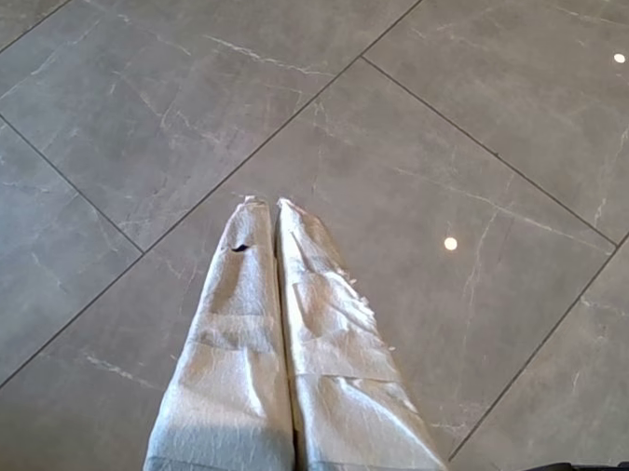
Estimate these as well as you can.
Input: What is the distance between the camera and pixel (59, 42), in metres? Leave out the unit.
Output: 0.812
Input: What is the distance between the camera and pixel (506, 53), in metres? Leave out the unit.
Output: 0.900
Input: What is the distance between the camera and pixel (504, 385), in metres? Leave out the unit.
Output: 0.711
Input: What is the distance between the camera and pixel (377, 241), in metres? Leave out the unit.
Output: 0.760
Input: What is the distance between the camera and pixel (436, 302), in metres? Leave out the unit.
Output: 0.740
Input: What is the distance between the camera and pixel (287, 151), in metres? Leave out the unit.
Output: 0.792
